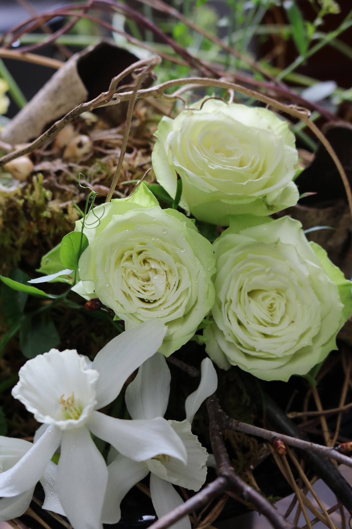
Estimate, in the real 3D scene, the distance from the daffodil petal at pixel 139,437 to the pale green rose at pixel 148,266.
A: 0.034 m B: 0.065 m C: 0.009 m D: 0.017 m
B
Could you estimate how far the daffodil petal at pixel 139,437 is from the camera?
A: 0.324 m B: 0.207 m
B
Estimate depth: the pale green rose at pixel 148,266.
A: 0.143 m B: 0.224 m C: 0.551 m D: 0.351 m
B
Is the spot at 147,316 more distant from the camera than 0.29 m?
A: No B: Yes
A
